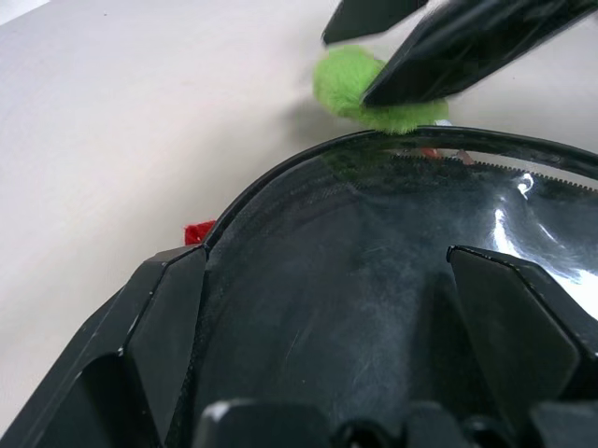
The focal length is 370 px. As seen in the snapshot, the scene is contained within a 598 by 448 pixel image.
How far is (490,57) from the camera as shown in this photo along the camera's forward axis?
0.11 meters

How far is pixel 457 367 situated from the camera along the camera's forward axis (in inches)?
3.62

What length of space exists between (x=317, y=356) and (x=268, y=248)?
0.120 feet

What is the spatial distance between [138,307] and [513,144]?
0.451 feet

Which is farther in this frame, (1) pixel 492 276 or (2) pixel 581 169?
(2) pixel 581 169

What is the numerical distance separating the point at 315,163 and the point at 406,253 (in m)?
0.05

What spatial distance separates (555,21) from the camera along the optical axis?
0.336 ft

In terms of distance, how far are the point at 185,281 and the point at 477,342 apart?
69 mm

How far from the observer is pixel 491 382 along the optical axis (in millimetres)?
80

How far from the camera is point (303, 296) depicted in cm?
10.7

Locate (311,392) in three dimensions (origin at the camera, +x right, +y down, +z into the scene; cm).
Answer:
(0.3, 4.2, 9.1)

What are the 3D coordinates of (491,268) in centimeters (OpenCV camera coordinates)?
(4.3, 1.0, 8.1)

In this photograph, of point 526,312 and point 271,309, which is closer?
point 526,312

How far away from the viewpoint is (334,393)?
0.299ft

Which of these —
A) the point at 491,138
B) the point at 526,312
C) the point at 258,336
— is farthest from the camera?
the point at 491,138

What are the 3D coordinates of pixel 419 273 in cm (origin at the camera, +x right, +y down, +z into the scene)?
(3.5, 1.4, 10.9)

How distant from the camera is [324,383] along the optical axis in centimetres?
9.2

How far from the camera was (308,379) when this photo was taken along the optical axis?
9.3cm

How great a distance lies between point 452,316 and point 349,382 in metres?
0.03

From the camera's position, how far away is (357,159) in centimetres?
13.8

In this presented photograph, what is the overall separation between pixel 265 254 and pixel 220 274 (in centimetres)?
1.5

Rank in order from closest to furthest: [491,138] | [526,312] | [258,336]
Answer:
1. [526,312]
2. [258,336]
3. [491,138]
